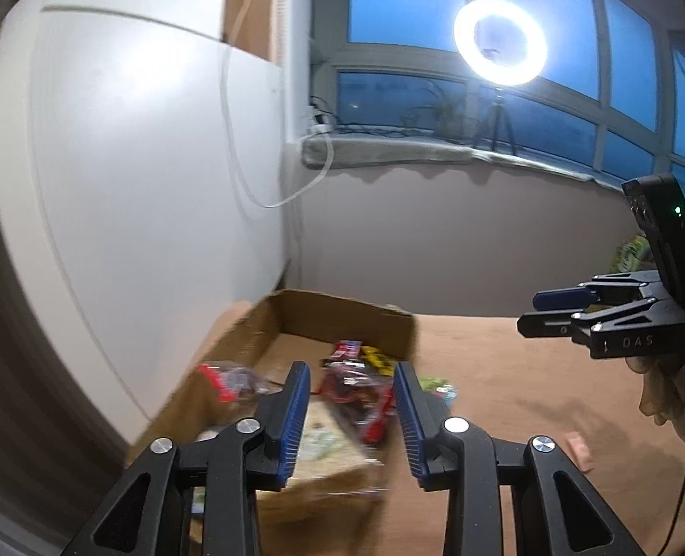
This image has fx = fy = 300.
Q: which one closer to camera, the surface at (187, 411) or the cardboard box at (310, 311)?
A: the surface at (187, 411)
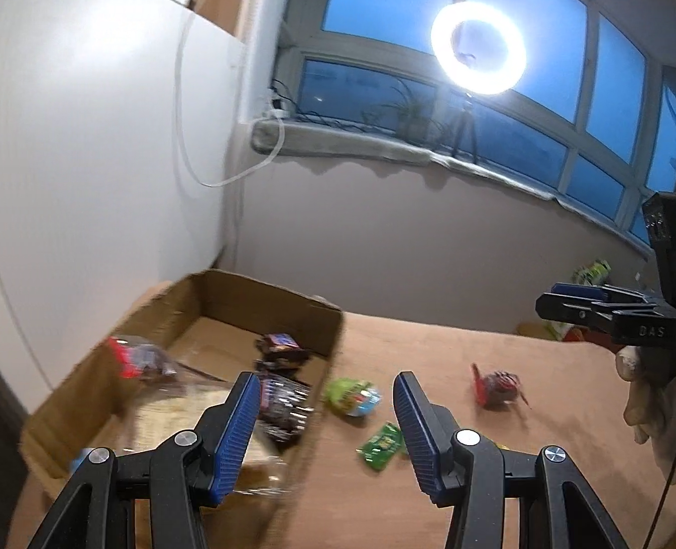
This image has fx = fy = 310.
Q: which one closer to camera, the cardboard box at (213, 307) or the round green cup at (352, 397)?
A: the round green cup
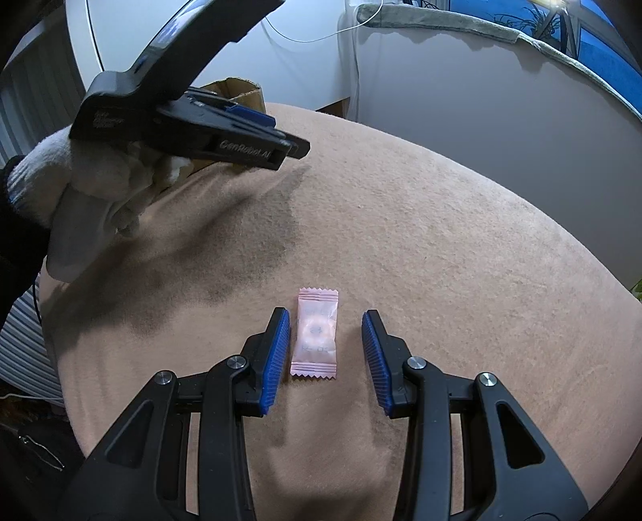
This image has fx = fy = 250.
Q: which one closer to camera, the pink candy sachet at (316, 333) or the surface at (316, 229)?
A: the pink candy sachet at (316, 333)
